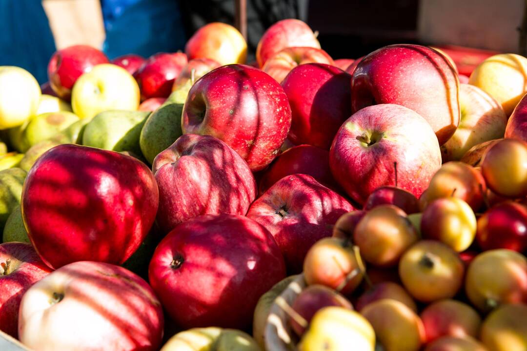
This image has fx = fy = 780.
Input: From this photo, how wide is the dark red apple located at (x=215, y=271)?
[a] 24 millimeters [b] 13 millimeters [c] 45 millimeters [d] 84 millimeters
Output: d
Input: How big is the yellow apple located at (x=104, y=91) along its longest side?
[a] 68 millimeters [b] 33 millimeters
Output: a
Input: Judging from the image, how far is the green pear located at (x=162, y=127) from the yellow apple located at (x=104, y=91)?
[a] 314 millimeters [b] 153 millimeters
Output: b
Input: Say the depth of the yellow apple located at (x=104, y=91).
[a] 418 millimeters [b] 1430 millimeters [c] 773 millimeters [d] 2647 millimeters
Output: c
